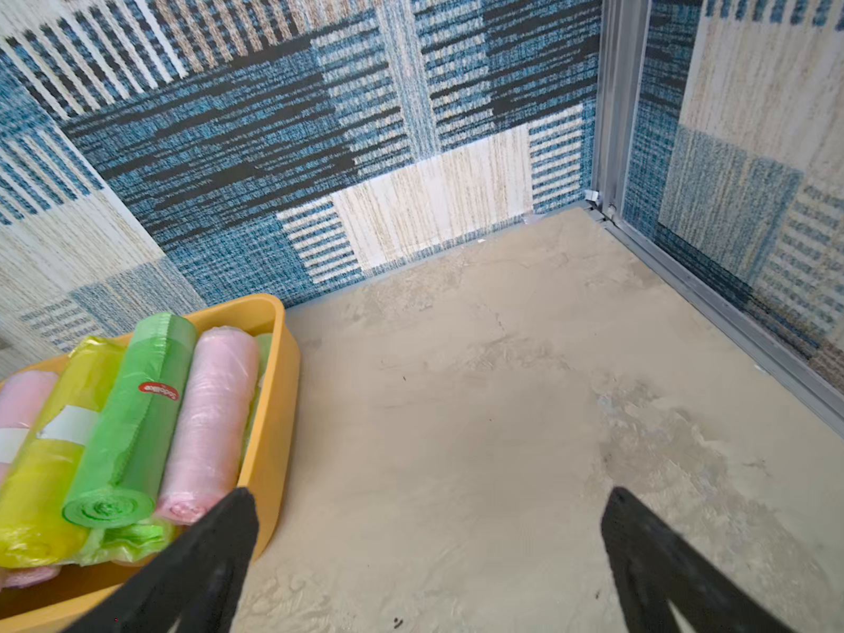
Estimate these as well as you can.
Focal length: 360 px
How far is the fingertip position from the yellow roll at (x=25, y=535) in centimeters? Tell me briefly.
25.6 centimeters from the fingertips.
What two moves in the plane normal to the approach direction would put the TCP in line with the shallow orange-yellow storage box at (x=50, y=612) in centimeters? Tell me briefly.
Just 23.0 centimeters left and 15.8 centimeters down.
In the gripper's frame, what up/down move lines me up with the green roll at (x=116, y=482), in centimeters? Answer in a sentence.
The gripper should go 8.4 centimeters down.
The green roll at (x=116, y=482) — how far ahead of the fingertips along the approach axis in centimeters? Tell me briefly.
Close to 7.8 centimeters.
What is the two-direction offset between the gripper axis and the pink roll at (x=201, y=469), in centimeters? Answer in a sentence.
You'd move 15.2 centimeters left and 10.3 centimeters down.
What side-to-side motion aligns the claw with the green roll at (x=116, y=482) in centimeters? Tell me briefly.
Estimate: 18.1 centimeters left.
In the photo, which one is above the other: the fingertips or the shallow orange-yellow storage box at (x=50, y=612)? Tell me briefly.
The fingertips appear above the shallow orange-yellow storage box at (x=50, y=612) in the photo.
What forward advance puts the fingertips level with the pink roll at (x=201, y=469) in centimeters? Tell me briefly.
Around 10.4 centimeters forward.
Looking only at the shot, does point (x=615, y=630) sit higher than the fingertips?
No.
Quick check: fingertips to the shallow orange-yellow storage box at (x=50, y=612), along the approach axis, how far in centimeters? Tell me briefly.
5.2 centimeters from the fingertips.
